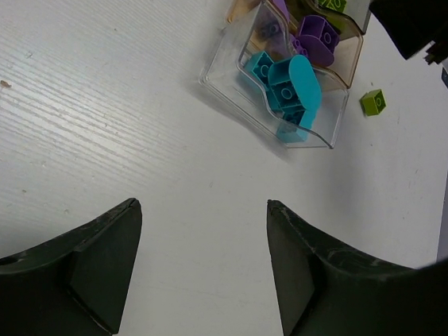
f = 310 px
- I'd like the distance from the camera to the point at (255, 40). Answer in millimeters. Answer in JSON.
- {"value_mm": 374}
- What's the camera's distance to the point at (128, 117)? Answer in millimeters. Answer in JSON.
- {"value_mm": 280}
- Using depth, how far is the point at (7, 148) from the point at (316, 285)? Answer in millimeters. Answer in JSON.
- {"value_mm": 238}
